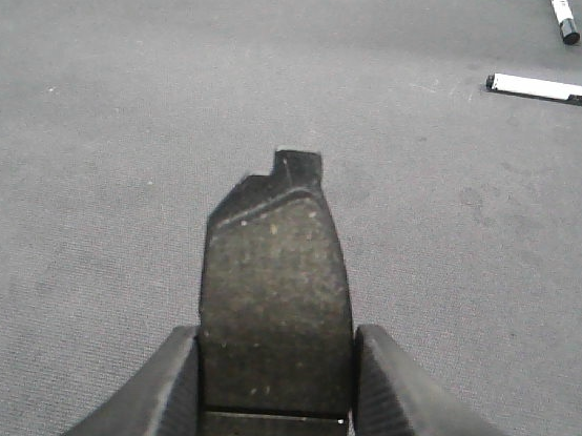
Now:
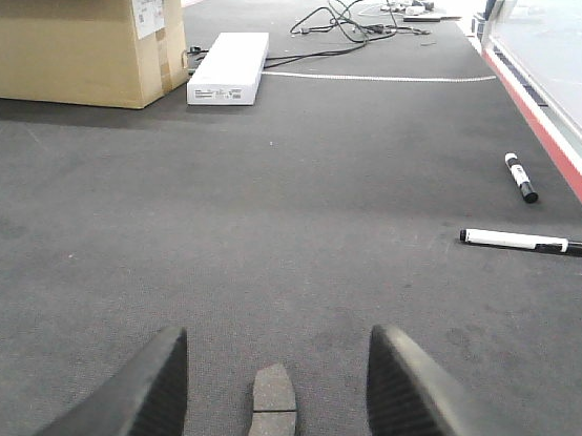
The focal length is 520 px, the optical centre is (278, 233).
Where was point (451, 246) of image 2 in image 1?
[475, 93]
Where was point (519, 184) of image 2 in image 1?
[560, 21]
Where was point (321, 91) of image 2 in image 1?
out of view
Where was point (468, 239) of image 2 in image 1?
[495, 85]
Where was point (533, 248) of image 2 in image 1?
[565, 99]
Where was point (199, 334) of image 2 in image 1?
[195, 186]
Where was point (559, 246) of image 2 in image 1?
out of view
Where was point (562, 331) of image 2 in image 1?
out of view
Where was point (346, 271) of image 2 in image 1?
[356, 120]
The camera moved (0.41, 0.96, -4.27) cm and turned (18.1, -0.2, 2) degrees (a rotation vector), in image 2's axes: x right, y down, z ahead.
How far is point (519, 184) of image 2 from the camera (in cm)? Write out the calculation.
Same point in image 1: (560, 21)
Lens distortion: small
Without the rotation = (560, 21) rotated by (-18.1, 0.2, -2) degrees = (537, 187)
Parallax in x = 537 - 519 = 18 px
Pixels from centre = 537 - 278 = 259 px
Depth = (focal length × move right - pixels from centre × move ahead) / parallax = (520 × 0.41 - 259 × (-4.27)) / 18 = (213.2 - (-1105.93)) / 18 = 1319.13 / 18 = 73.3 cm
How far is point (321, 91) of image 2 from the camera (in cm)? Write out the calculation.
Same point in image 1: out of view, so can't triangulate
Estimated depth ≈ 120.5 cm
